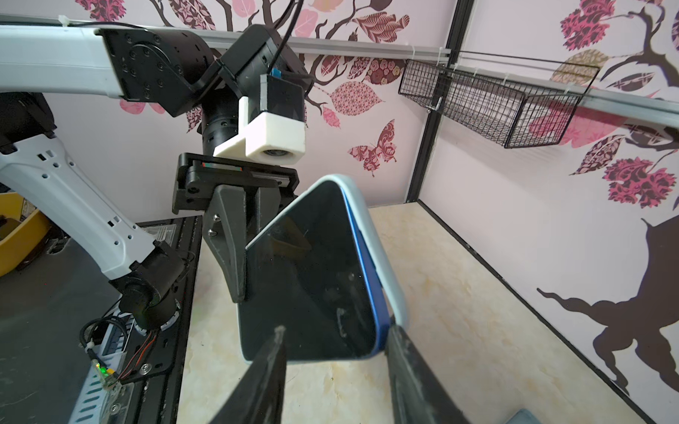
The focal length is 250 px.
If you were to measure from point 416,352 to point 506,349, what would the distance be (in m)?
0.563

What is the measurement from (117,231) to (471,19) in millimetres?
907

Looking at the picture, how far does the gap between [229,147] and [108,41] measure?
15.5 cm

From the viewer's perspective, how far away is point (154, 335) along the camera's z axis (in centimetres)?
44.4

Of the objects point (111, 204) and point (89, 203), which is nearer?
point (89, 203)

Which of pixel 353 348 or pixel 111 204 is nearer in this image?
pixel 353 348

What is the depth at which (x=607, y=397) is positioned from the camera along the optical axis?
1.507 ft

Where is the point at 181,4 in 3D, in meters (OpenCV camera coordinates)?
(-0.322, -0.395, 0.483)

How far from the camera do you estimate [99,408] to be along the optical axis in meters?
0.365

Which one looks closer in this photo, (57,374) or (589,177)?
(57,374)

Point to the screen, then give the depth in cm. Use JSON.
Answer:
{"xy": [313, 287], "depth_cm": 12.6}

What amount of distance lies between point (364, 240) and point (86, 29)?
30.4 centimetres

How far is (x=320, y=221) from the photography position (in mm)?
122

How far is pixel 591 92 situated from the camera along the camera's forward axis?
1.456 ft

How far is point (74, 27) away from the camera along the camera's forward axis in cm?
22.3

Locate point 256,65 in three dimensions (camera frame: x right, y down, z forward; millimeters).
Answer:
(-76, -124, 220)

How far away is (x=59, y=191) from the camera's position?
0.314 metres

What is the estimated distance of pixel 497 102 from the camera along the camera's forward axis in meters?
0.613
